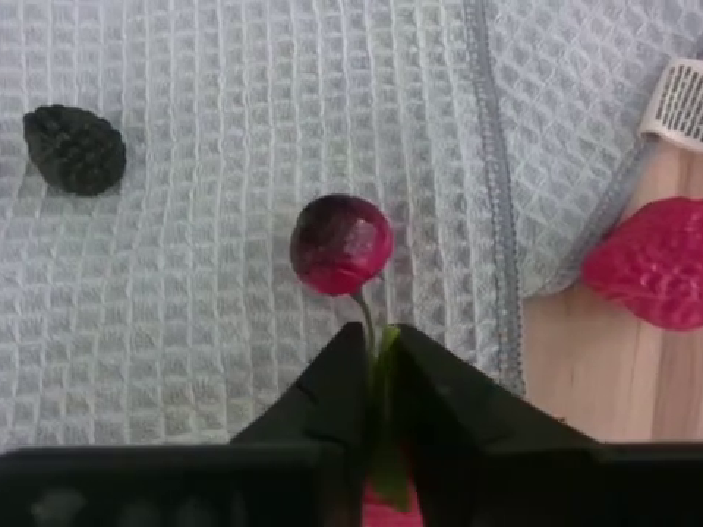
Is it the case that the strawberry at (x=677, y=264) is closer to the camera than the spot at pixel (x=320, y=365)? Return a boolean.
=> False
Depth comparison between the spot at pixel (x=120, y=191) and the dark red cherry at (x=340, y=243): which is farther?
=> The spot at pixel (x=120, y=191).
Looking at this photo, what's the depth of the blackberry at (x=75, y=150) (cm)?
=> About 11.8 cm.
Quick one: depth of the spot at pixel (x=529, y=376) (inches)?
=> About 4.9 in.
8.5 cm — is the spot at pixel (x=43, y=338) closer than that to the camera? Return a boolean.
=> False
